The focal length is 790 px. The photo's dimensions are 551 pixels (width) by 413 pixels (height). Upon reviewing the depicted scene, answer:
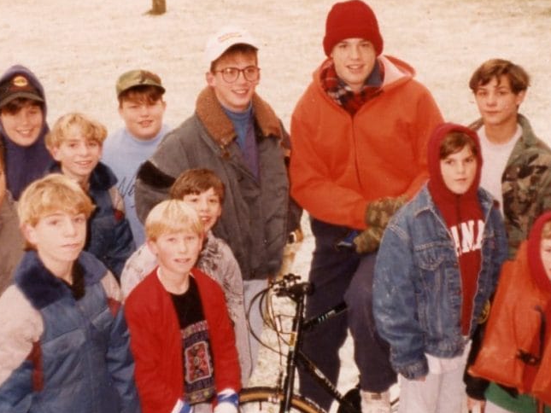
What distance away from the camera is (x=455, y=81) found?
1258cm

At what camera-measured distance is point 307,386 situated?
4227 millimetres

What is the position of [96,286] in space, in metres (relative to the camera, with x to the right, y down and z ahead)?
(-0.74, 0.33, 3.26)

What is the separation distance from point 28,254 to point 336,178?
5.82 feet

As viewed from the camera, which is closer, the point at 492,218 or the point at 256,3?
the point at 492,218

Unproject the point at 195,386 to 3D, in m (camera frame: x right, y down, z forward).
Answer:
(-0.36, 0.80, 3.51)

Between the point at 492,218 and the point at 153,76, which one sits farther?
the point at 153,76

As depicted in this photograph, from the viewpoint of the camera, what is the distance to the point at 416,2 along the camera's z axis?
2000 centimetres

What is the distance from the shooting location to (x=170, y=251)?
3.30 m

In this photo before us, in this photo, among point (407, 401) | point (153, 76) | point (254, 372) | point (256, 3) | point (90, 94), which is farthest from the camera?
point (256, 3)

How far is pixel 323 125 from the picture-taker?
163 inches

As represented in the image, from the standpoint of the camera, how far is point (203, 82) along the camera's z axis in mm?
13171

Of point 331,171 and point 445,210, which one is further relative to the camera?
point 331,171

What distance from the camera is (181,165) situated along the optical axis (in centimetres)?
395

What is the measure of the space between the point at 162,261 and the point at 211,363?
538mm

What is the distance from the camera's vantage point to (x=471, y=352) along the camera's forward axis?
3.77 metres

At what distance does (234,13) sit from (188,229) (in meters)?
16.6

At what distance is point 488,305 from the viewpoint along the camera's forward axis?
12.4ft

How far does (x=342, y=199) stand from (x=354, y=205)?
0.07 metres

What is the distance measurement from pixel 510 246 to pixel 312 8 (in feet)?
53.6

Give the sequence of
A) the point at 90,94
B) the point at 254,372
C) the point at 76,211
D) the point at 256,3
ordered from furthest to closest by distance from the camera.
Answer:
1. the point at 256,3
2. the point at 90,94
3. the point at 254,372
4. the point at 76,211

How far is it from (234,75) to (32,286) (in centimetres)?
154

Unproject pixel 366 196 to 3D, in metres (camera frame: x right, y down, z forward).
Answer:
(0.48, -0.05, 4.19)
